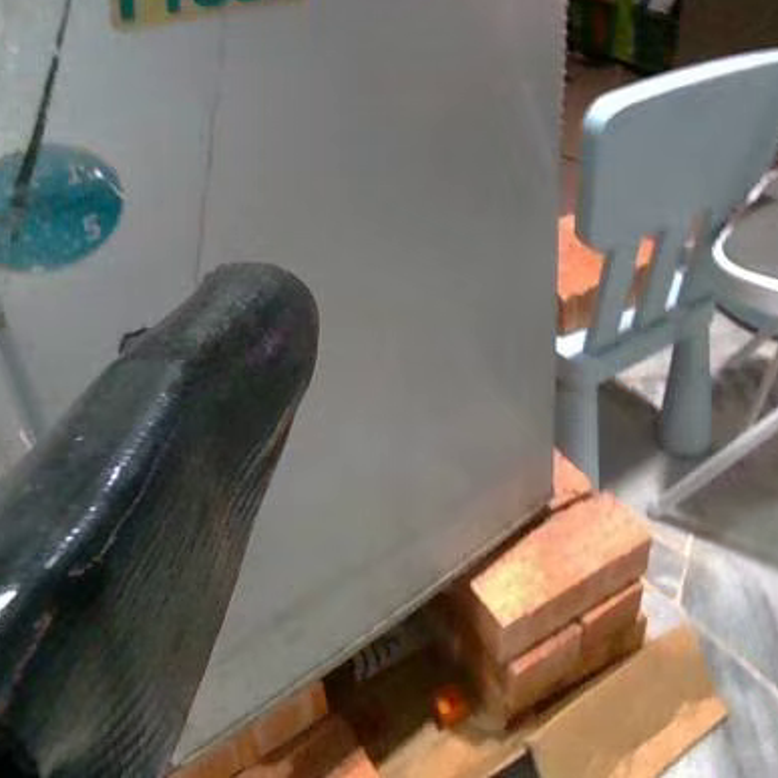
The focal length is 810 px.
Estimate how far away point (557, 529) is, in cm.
84.2
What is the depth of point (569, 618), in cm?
81.0
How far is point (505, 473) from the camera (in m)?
0.774
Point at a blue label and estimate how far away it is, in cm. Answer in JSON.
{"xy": [47, 224], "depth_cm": 40.1}
